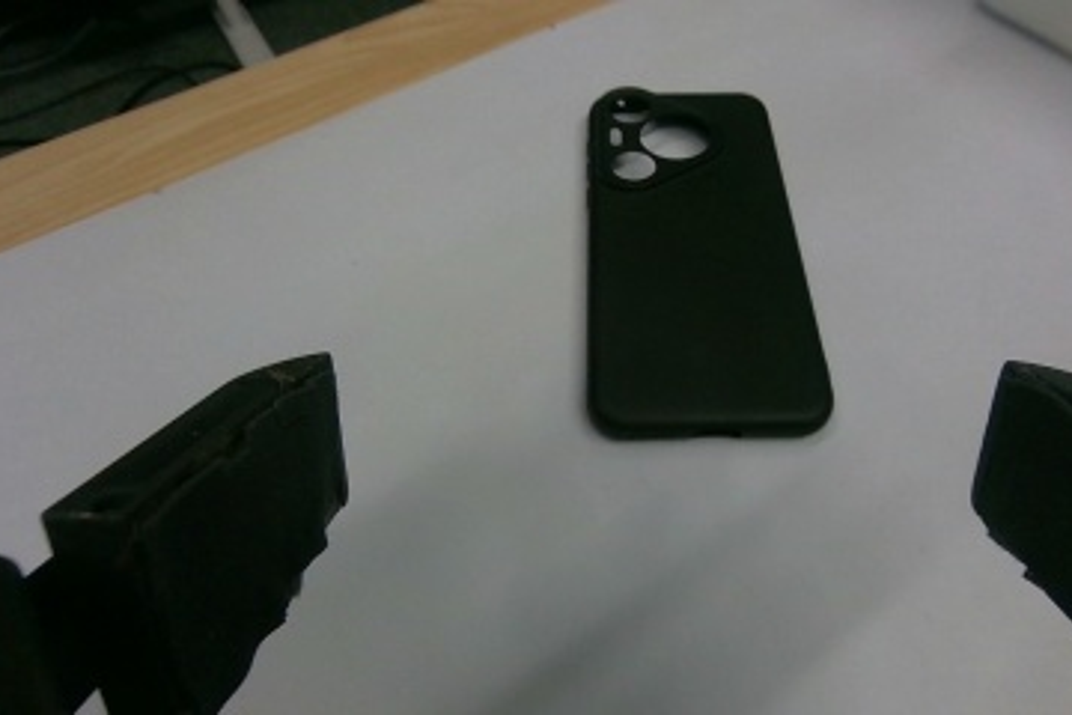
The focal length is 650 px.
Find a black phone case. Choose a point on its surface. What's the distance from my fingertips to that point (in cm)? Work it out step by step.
Where the fingertips would meet: at (657, 395), depth: about 11.2 cm
Black phone case: at (704, 269), depth: about 22.4 cm
Forward = object depth - fingertip depth = 22.4 - 11.2 = 11.2 cm
Right of the fingertips: about 2.7 cm
Down from the fingertips: about -3.7 cm
Distance = sqrt(forward^2 + right^2 + down^2) = sqrt(11.2^2 + 2.7^2 + (-3.7)^2) = 12.1 cm
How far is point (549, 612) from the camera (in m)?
0.17
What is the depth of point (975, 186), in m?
0.26
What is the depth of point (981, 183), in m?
0.26
